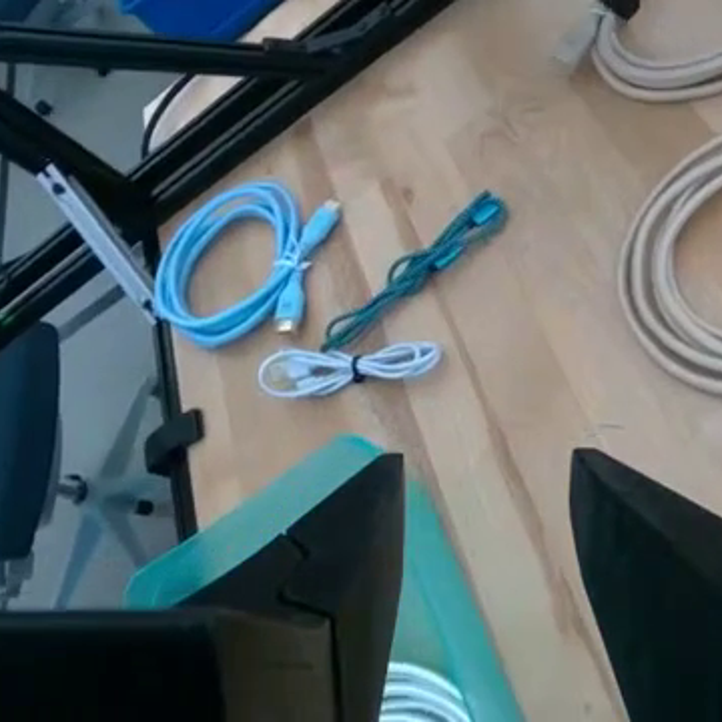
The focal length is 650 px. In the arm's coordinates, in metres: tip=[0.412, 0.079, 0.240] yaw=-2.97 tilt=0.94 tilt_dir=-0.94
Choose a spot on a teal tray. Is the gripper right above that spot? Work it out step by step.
Teal tray: at (444, 640)
Where the gripper would land: (715, 602)
Error right in the image ≈ -0.132 m
Error up in the image ≈ -0.014 m
Image right, in the arm's axes = (cos(yaw), sin(yaw)) = (cos(-2.97), sin(-2.97)) = (-0.985, -0.171)
Image up, in the arm's axes = (-sin(yaw), cos(yaw)) = (0.171, -0.985)
Move = error right * image right + error up * image up = -0.132 * (-0.985, -0.171) + (-0.014) * (0.171, -0.985) = (0.128, 0.036) m
New position = tip + move = (0.412, 0.079) + (0.128, 0.036) = (0.540, 0.115) m
Length of the move = sqrt(0.128^2 + 0.036^2) = 0.133 m
Lined up (within 0.02 m)? 0.133 >= 0.02, so no
